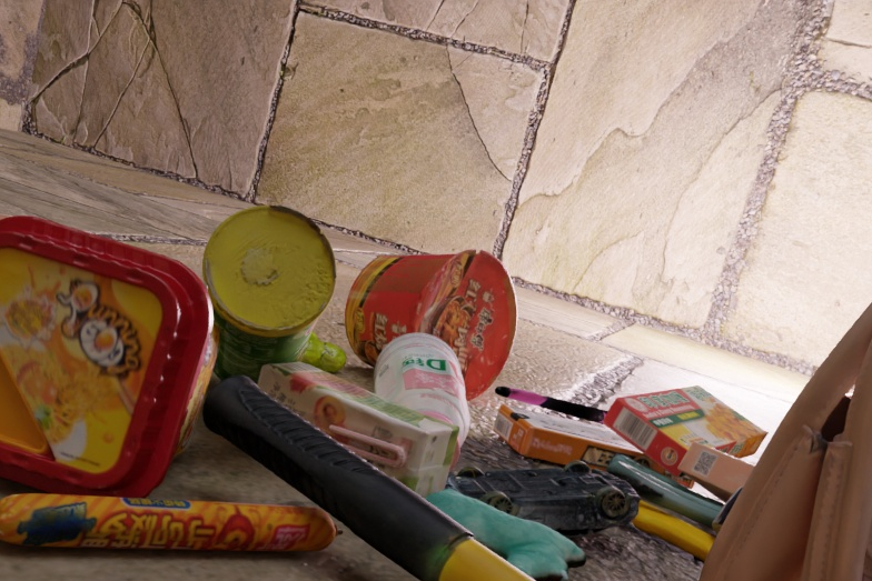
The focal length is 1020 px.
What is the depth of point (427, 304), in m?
0.880
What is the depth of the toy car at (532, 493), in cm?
60.7
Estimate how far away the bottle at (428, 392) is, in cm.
70.5
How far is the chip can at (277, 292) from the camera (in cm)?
64.1
